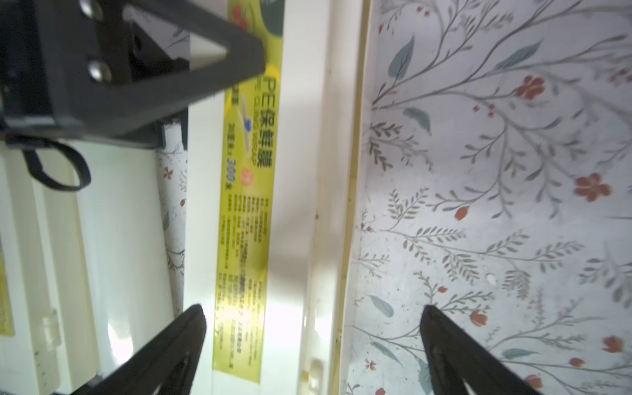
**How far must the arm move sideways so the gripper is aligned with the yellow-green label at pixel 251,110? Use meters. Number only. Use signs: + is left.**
0.034

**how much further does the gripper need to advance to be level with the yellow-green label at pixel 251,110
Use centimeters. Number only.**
6.1

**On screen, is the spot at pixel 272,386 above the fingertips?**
no

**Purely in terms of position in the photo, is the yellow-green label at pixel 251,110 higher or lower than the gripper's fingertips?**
higher

